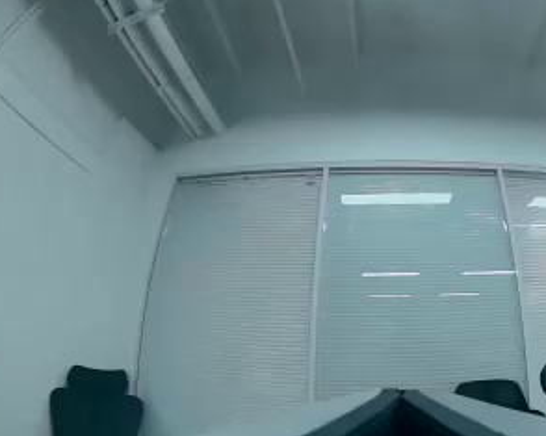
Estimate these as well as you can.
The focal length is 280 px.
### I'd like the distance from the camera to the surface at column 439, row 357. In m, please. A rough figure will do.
roughly 1.06m

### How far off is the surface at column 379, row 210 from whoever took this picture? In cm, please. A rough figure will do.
roughly 152cm

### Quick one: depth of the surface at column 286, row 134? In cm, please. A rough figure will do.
roughly 202cm

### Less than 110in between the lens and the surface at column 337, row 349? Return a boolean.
true

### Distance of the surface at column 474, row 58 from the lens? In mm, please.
roughly 1766mm

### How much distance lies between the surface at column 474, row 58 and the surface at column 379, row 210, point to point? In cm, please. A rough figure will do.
roughly 164cm

